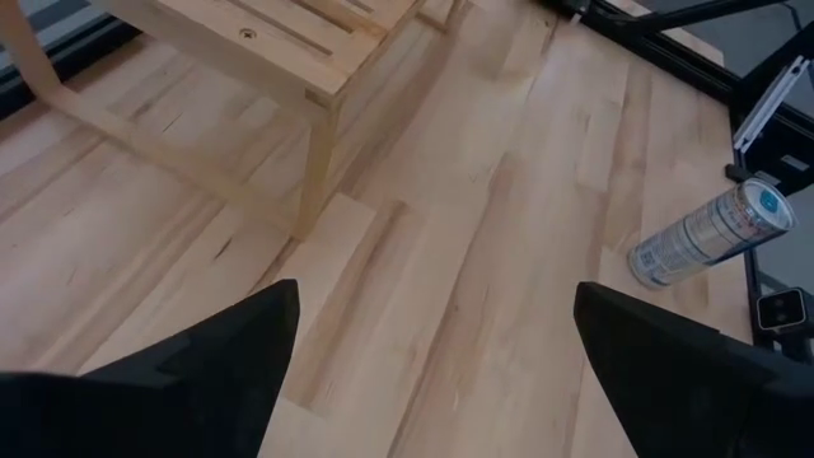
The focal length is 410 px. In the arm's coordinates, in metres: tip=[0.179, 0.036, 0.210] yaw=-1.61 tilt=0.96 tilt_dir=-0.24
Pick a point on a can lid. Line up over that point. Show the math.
Can lid: at (767, 201)
Spot straight below the gripper: (336, 428)
Error right in the picture: about 0.333 m
Error up in the picture: about 0.171 m
Picture right, in the arm's axes = (cos(yaw), sin(yaw)) = (cos(-1.61), sin(-1.61)) = (-0.039, -0.999)
Picture up, in the arm's axes = (-sin(yaw), cos(yaw)) = (0.999, -0.039)
Move = error right * picture right + error up * picture up = 0.333 * (-0.039, -0.999) + 0.171 * (0.999, -0.039) = (0.158, -0.339) m
Target = tip + move = (0.179, 0.036) + (0.158, -0.339) = (0.337, -0.303) m
Length of the move = sqrt(0.158^2 + (-0.339)^2) = 0.374 m
Lined up before the move (within 0.02 m)? 0.374 >= 0.02, so no
